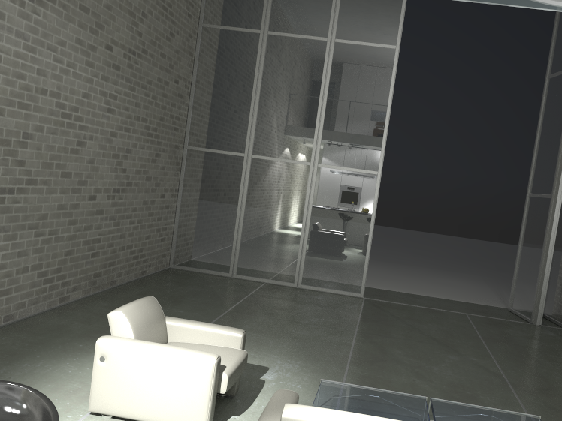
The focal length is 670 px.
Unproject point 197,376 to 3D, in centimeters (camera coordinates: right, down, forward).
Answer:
(-54, 108, 434)

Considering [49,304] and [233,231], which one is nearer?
[49,304]

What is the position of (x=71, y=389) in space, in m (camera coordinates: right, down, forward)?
(-1.55, 1.32, 4.96)

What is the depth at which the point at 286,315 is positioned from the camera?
8.52 meters

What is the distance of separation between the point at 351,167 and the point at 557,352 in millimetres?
4135

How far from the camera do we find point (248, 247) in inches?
428

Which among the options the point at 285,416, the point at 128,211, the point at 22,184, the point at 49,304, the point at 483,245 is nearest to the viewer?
the point at 285,416

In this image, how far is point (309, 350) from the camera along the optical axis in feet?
22.6

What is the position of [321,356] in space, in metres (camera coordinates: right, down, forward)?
(0.42, 1.49, 6.73)

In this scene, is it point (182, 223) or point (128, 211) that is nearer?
point (128, 211)

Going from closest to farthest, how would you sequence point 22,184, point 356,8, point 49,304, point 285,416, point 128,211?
1. point 285,416
2. point 22,184
3. point 49,304
4. point 128,211
5. point 356,8

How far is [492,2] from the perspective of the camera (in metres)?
0.88

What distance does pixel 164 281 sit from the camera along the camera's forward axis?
980 cm

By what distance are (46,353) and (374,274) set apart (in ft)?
29.1

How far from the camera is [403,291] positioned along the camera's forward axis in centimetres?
1186

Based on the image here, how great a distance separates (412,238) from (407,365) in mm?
19742

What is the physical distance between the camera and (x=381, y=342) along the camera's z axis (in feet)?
25.2

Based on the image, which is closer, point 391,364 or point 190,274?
point 391,364

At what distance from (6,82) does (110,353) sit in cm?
286

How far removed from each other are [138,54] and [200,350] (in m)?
5.33

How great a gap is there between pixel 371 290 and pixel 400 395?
6.65 m

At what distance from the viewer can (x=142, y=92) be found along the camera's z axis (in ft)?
29.5

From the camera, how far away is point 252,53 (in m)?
10.8
